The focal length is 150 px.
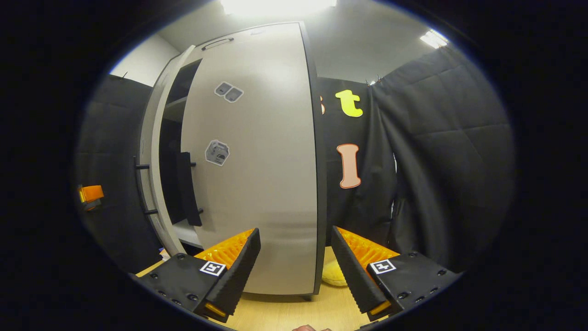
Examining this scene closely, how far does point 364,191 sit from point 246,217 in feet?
3.013

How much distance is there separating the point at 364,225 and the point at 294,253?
2.892ft

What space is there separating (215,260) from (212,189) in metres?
0.180

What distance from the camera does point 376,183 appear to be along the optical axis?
2.974ft

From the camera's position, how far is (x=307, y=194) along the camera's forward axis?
24.8 cm

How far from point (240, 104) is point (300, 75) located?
0.426ft

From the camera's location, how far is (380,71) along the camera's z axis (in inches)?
31.24

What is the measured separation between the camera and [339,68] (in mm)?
1000

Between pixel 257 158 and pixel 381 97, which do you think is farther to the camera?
pixel 381 97

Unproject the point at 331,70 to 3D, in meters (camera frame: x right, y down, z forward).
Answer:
(0.326, -0.986, 0.988)

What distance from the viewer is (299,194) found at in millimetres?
246

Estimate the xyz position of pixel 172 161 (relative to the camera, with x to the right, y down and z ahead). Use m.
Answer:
(-0.450, -0.030, 0.405)

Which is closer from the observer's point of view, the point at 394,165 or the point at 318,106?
the point at 318,106

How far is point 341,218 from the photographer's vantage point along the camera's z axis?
91.5 cm

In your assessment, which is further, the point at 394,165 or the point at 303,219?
the point at 394,165

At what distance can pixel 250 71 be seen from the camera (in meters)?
0.217

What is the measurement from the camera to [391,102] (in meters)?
0.768
